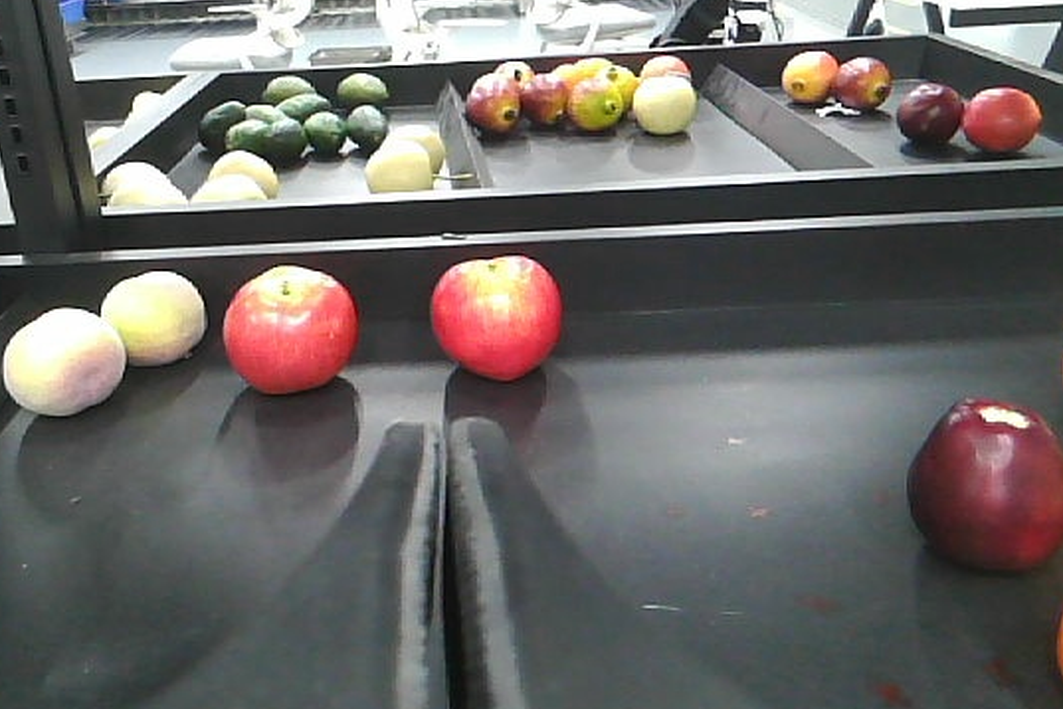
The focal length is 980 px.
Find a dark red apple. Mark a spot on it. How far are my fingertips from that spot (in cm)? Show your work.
Where the fingertips would meet: pixel (441, 494), depth ≈ 12.0 cm
Dark red apple: pixel (992, 484), depth ≈ 48.2 cm
Forward = object depth - fingertip depth = 48.2 - 12.0 = 36.2 cm
Right of the fingertips ≈ 26.9 cm
Down from the fingertips ≈ 8.4 cm
Distance = sqrt(forward^2 + right^2 + down^2) = sqrt(36.2^2 + 26.9^2 + 8.4^2) = 45.9 cm
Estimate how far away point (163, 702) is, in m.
0.063
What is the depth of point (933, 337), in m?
0.762
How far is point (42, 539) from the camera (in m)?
0.587
